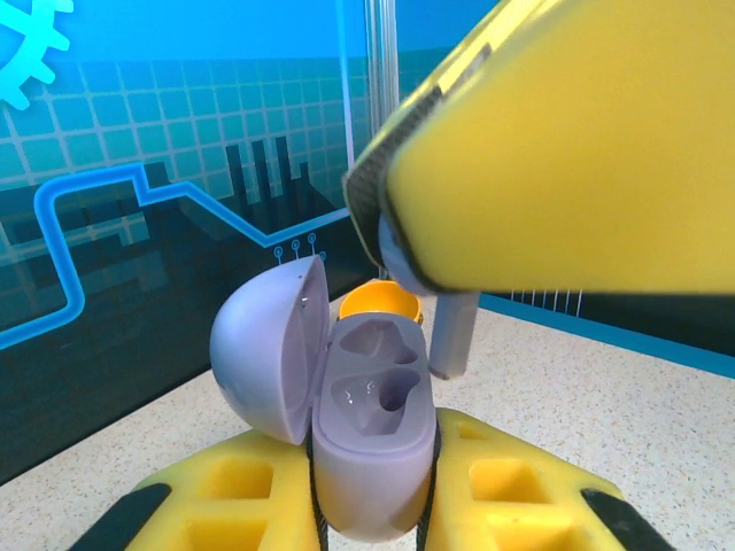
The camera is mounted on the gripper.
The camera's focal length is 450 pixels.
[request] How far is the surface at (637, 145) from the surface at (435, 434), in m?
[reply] 0.061 m
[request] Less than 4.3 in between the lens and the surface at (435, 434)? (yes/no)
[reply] Yes
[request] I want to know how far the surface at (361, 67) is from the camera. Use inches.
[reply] 29.8 in
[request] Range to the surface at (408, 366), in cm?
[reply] 8.6 cm
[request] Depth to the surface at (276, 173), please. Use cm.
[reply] 67.2 cm
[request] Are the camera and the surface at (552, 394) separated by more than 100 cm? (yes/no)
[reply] No
